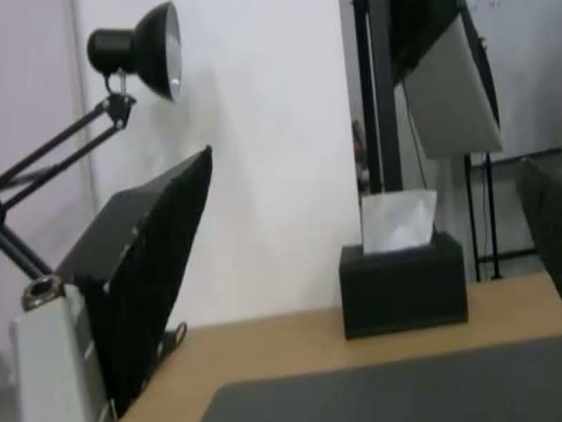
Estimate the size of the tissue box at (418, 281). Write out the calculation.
Real size ≈ 19.8 cm
Edge pixels: (341, 293), (464, 275)
Size in the image = √((464 - 341)² + (293 - 275)²) = 124 px
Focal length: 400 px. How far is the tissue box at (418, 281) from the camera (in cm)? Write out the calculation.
Depth = focal length · real size / size in the image = 400 · 19.8 / 124 = 63.9 cm
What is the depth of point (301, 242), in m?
0.815
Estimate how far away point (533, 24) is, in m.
2.882
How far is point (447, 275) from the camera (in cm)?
63.4
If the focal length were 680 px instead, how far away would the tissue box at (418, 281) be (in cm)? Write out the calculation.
Depth = focal length · real size / size in the image = 680 · 19.8 / 124 = 108.6 cm
